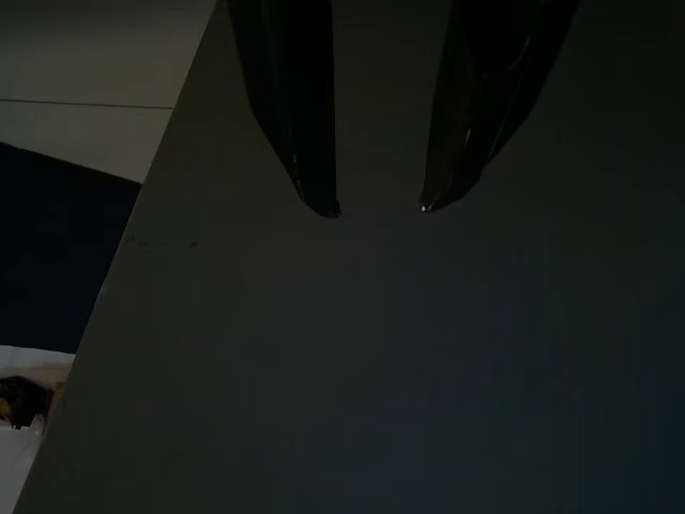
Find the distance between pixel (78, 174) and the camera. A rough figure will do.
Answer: Approximately 38in
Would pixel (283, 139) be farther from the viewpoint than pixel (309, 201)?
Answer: No
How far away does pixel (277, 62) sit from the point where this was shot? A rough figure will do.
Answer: Approximately 3in
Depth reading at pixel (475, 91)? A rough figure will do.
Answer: Approximately 3in
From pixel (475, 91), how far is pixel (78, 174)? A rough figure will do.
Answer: Approximately 43in
